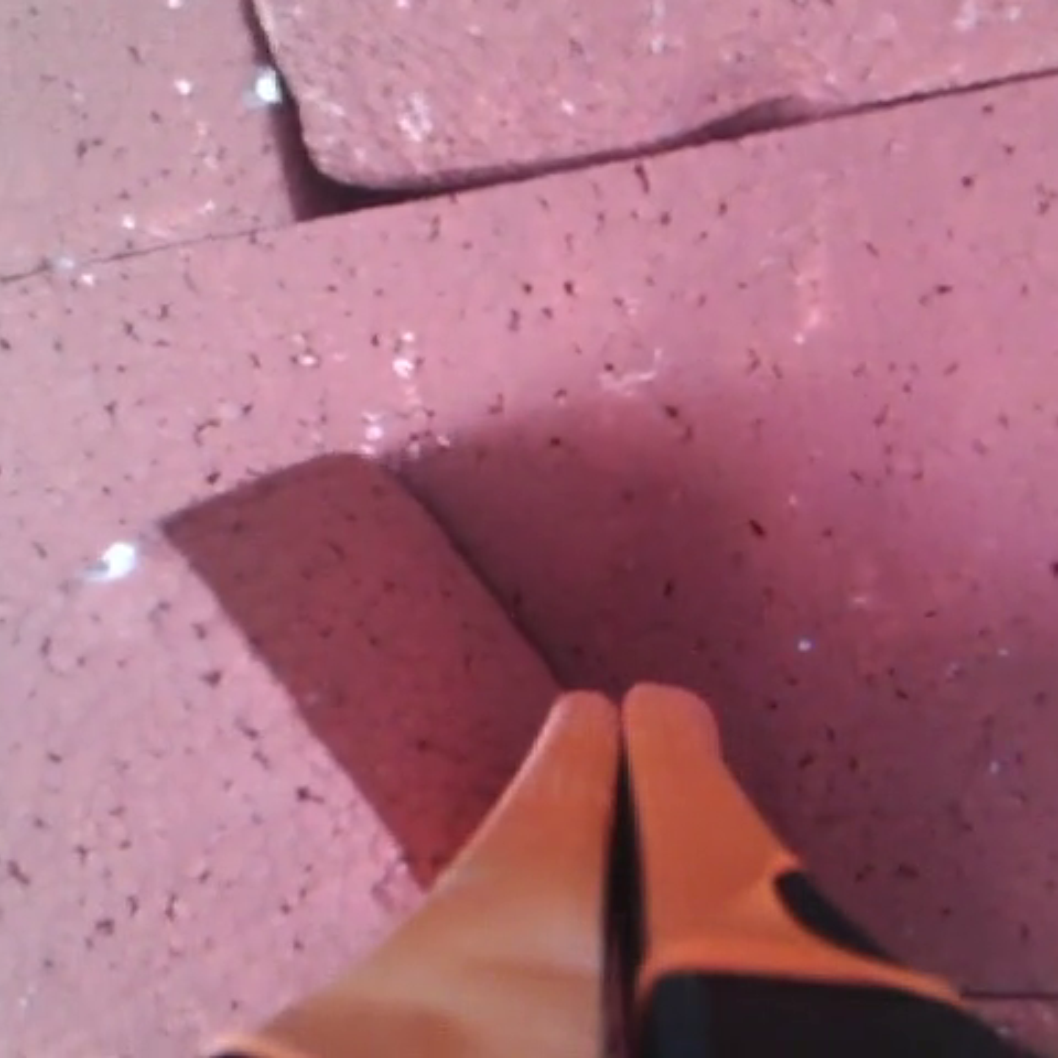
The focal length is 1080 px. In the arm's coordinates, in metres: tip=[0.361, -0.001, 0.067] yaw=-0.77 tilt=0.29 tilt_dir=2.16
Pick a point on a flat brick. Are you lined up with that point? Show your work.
Flat brick: at (922, 552)
Where the gripper would land: (693, 642)
Offset right in the image ~ 0.029 m
Offset up in the image ~ 0.017 m
Image right, in the arm's axes = (cos(yaw), sin(yaw)) = (cos(-0.77), sin(-0.77)) = (0.718, -0.696)
Image up, in the arm's axes = (-sin(yaw), cos(yaw)) = (0.696, 0.718)
Move = offset right * image right + offset up * image up = 0.029 * (0.718, -0.696) + 0.017 * (0.696, 0.718) = (0.033, -0.008) m
Target = tip + move = (0.361, -0.001) + (0.033, -0.008) = (0.394, -0.009) m
Length of the move = sqrt(0.033**2 + (-0.008)**2) = 0.034 m
Lined up (within 0.02 m)? 0.034 >= 0.02, so no
